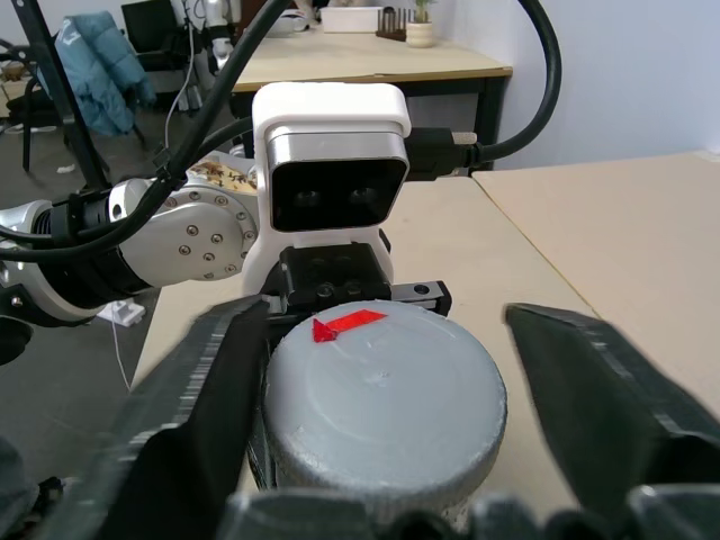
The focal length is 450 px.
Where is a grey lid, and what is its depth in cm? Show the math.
Position in the image: (386, 411)
Opposite edges: (266, 386), (506, 413)
Size in the image = √((506 − 266)² + (413 − 386)²) = 242 px
Physical size ≈ 4.7 cm
Depth = focal length × physical size ÷ size in the image = 450 × 4.7 ÷ 242 = 8.7 cm
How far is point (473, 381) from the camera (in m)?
0.089
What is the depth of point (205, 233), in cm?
22.6
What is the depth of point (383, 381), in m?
0.088
